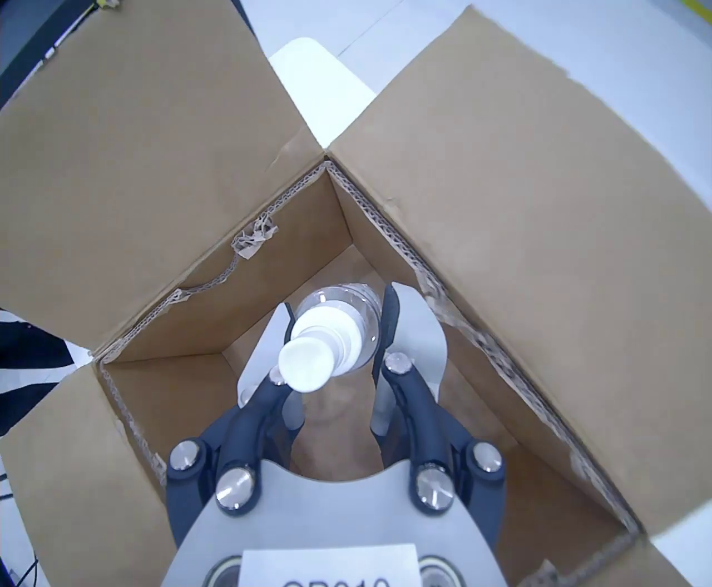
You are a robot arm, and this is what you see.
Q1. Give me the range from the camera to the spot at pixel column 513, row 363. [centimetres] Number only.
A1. 15.0

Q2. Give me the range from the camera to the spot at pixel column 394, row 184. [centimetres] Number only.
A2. 16.7

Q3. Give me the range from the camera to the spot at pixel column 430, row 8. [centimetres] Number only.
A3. 109.6

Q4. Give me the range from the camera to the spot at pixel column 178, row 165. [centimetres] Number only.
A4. 15.5

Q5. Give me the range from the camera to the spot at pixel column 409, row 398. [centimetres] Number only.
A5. 7.8

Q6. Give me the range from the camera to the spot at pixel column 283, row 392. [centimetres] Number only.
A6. 8.5

